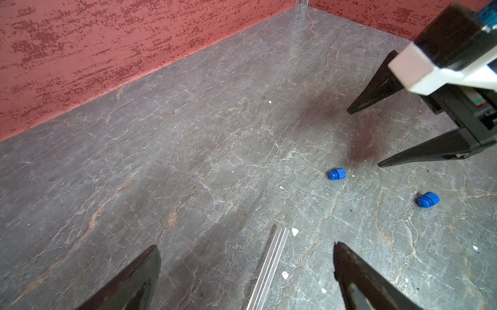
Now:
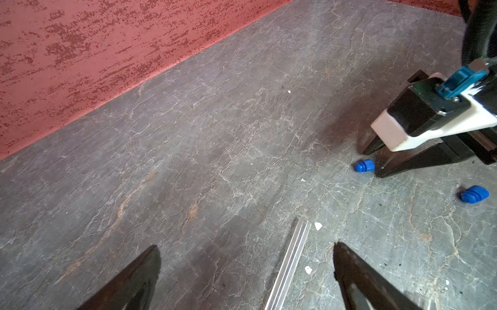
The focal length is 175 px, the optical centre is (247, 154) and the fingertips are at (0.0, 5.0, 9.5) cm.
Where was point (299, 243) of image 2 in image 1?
[278, 249]
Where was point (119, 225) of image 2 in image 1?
[90, 236]
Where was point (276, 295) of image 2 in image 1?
[255, 302]
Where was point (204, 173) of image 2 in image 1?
[184, 180]
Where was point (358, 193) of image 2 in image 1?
[331, 199]
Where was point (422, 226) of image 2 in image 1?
[386, 230]
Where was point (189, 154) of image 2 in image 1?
[169, 161]
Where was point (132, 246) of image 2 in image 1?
[104, 258]
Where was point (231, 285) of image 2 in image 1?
[209, 294]
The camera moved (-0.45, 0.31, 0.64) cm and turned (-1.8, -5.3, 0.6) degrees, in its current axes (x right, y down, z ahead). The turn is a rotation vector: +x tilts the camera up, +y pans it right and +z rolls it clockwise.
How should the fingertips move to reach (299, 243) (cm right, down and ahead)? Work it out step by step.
Match in image 1: (278, 249)
Lens distortion: small
Without the rotation = (278, 249) rotated by (1.8, 5.3, -0.6) degrees = (295, 243)
Parallax in x = 295 - 299 = -4 px, too small to triangulate
Estimated depth ≈ 21.3 cm
Right of the camera ≈ 6.4 cm
Down from the camera ≈ 10.2 cm
Offset = (right, down, depth) - fingertips = (6.4, 10.2, 21.3) - (0.0, 5.0, 9.5) = (6.4, 5.2, 11.8) cm
If I closed now, would that point be between the fingertips? no
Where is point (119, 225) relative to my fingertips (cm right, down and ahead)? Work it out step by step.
Match in image 1: (90, 236)
Lens distortion: small
Without the rotation = (90, 236) rotated by (1.8, 5.3, -0.6) degrees = (120, 225)
Parallax in x = 120 - 119 = 1 px, too small to triangulate
Estimated depth ≈ 25.2 cm
Right of the camera ≈ -18.4 cm
Down from the camera ≈ 9.6 cm
Offset = (right, down, depth) - fingertips = (-18.4, 9.6, 25.2) - (0.0, 5.0, 9.5) = (-18.4, 4.6, 15.7) cm
If I closed now, would that point be between the fingertips? no
